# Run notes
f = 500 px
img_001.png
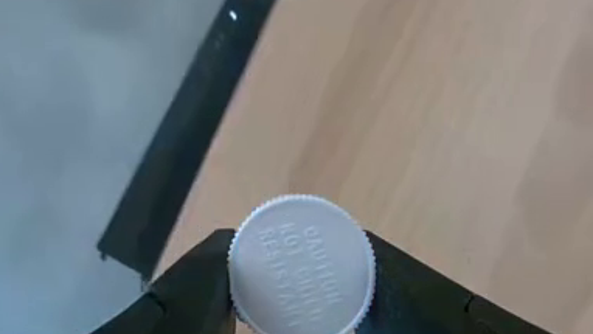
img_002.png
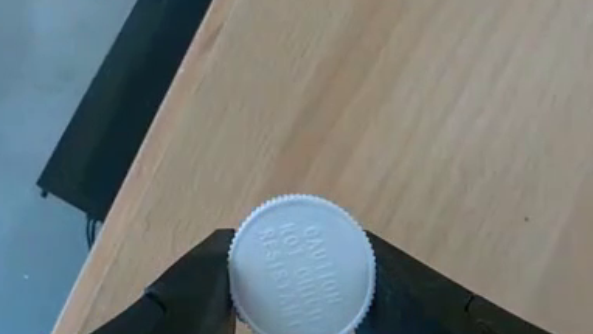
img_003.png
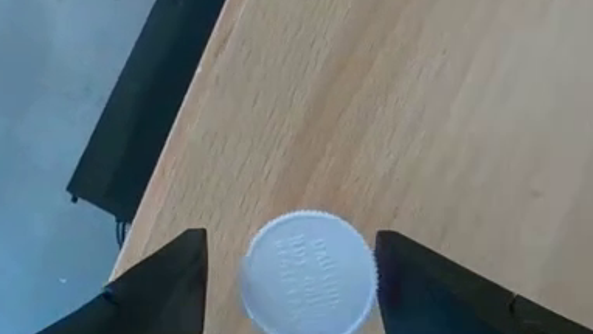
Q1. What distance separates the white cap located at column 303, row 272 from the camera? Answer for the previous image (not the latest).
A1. 87 millimeters.

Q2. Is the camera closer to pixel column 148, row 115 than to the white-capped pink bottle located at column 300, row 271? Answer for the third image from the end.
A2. No.

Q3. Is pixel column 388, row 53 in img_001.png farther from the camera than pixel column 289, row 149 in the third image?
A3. Yes.

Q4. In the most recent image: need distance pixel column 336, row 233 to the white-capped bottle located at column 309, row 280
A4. 9 millimeters.

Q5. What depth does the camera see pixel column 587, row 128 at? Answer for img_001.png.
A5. 196 millimeters.

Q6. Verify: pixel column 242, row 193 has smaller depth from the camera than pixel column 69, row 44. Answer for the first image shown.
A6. Yes.

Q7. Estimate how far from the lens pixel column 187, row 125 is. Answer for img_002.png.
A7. 147 millimeters.

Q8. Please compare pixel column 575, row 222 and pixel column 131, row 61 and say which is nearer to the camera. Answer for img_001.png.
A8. Pixel column 575, row 222.

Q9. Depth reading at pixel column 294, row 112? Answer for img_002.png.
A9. 147 millimeters.

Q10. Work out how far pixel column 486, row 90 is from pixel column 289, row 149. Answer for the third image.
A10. 61 millimeters.

